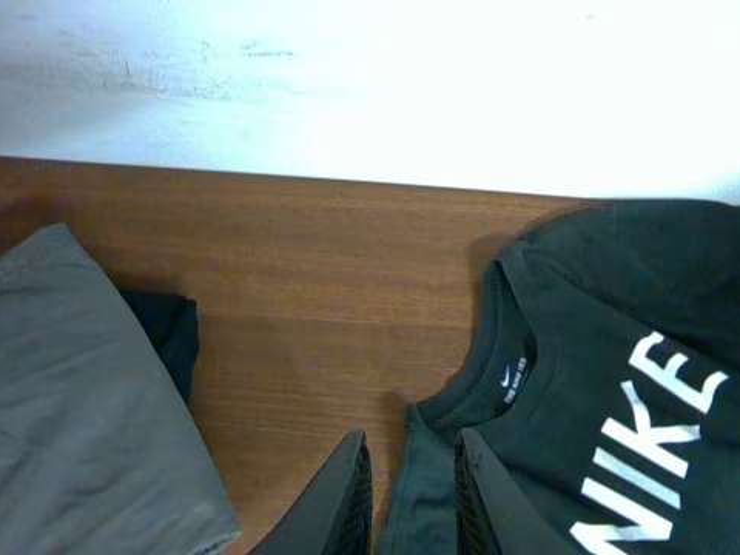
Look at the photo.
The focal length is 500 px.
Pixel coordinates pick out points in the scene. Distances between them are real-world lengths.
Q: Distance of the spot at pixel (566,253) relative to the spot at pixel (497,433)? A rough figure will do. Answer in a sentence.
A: The direct distance between the spot at pixel (497,433) and the spot at pixel (566,253) works out to 19 centimeters.
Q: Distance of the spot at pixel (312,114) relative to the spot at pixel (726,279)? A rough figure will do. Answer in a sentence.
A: The direct distance between the spot at pixel (726,279) and the spot at pixel (312,114) works out to 43 centimeters.
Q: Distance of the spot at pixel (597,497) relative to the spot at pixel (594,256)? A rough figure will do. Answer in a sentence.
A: The direct distance between the spot at pixel (594,256) and the spot at pixel (597,497) works out to 22 centimeters.
